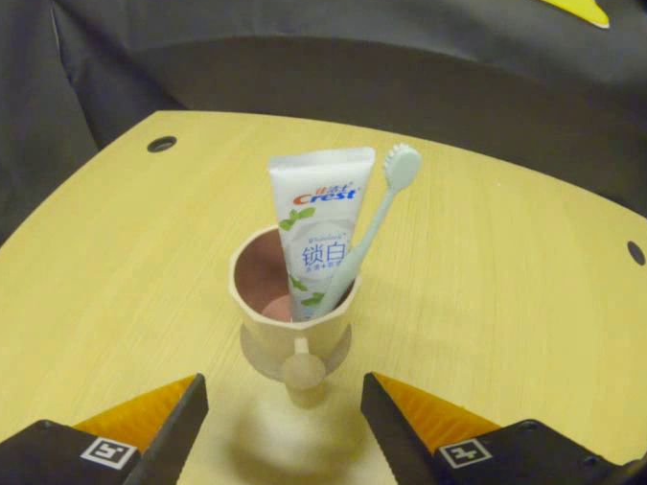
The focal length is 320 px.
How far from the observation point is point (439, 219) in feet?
1.112

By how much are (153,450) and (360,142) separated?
46.2 cm

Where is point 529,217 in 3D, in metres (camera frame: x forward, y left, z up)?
(0.354, -0.286, 0.040)

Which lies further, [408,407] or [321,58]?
[321,58]

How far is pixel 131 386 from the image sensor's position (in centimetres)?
19.2

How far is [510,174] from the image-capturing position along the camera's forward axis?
416mm

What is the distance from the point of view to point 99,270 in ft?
0.871

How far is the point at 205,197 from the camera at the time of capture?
0.347 metres

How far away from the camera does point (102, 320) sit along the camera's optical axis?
0.229 meters

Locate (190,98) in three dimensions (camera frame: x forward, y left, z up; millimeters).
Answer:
(478, 241, 311)

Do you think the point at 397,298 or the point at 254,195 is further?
the point at 254,195

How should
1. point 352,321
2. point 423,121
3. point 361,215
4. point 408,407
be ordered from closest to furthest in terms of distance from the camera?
point 408,407, point 352,321, point 361,215, point 423,121

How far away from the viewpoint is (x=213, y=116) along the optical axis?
499mm

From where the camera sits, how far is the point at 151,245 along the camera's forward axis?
0.958 feet

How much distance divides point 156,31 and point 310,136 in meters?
0.360

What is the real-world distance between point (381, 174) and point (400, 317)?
219 mm

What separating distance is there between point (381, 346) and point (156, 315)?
19.8 centimetres

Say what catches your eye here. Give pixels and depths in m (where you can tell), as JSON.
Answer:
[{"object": "round coaster", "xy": [250, 347]}, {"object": "wooden table", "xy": [74, 278], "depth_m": 0.255}, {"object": "beige cup", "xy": [292, 331], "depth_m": 0.150}, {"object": "pale green toothbrush", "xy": [381, 211]}, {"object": "white toothpaste tube", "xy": [320, 225]}]
